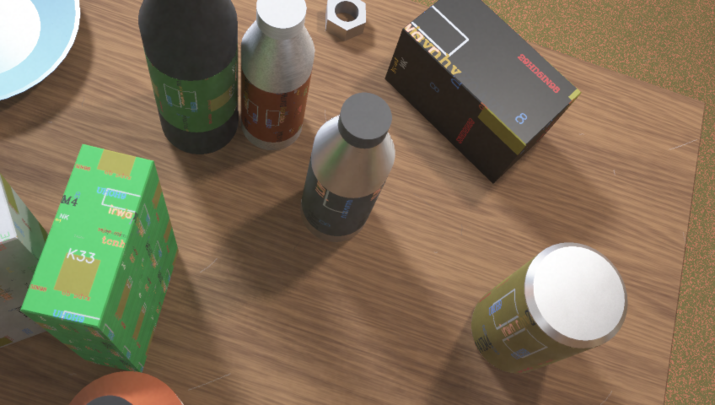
If you stretched a string from the nut near (342, 26) straight to the spot at pixel (432, 0), how long would it be? Give it in centimetres. Leave out the unit. 96.6
Is the distance from the camera to the box near (478, 83) greater than the distance to the spot at pixel (579, 54)? (yes/no) No
Is the spot at pixel (498, 168) at a shallower depth than the can near (551, 309)? (yes/no) No
Can you see whether the spot at pixel (247, 19) or the spot at pixel (427, 1) is farther from the camera? spot at pixel (427, 1)
how far away is the nut near (342, 26) from the camera in this shot
Give it in centimetres. Leave out the unit. 61.7
